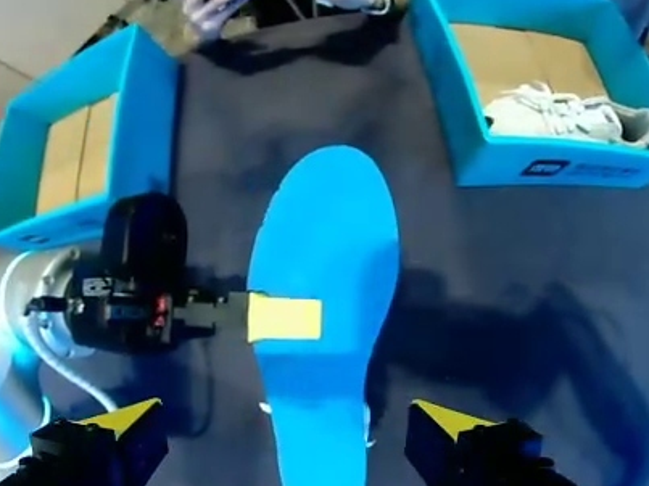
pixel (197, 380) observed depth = 426 mm.
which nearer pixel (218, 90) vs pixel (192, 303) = Pixel (192, 303).
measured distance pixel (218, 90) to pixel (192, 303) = 435 mm.
